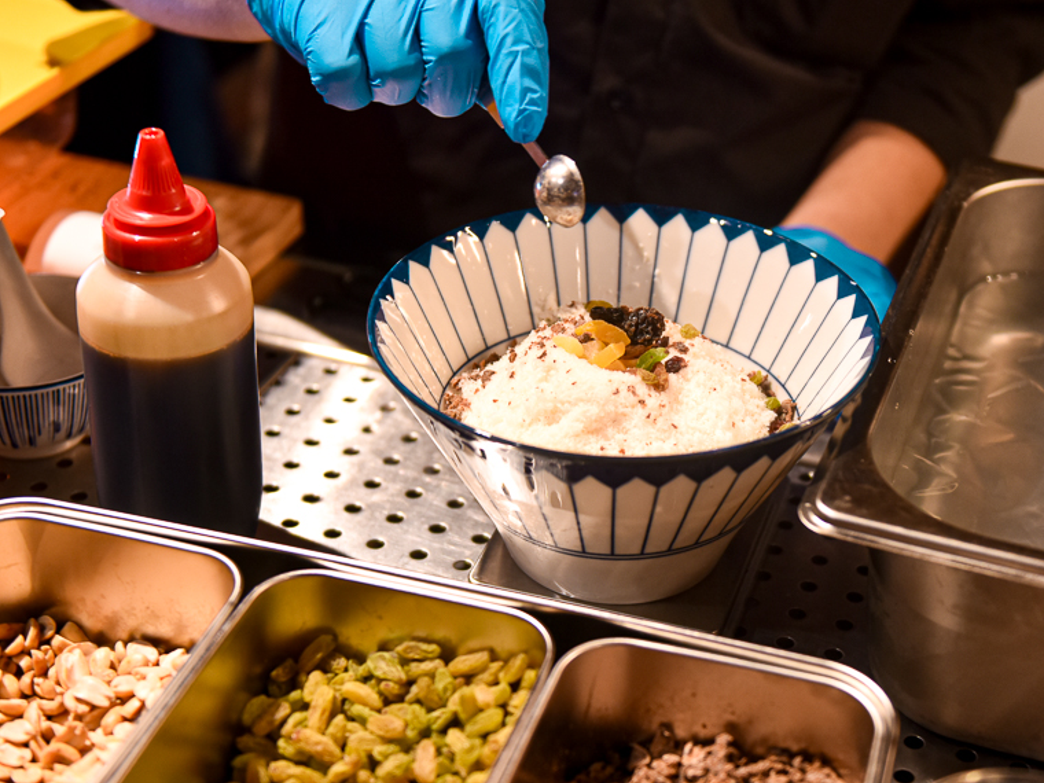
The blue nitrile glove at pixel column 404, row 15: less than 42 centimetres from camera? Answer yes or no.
no
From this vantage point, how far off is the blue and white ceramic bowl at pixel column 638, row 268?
74.1 centimetres
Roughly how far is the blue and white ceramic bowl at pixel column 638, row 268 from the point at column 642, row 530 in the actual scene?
15.4 centimetres
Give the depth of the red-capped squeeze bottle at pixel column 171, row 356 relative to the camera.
62.1 centimetres
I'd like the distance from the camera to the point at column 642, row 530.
62.2 centimetres
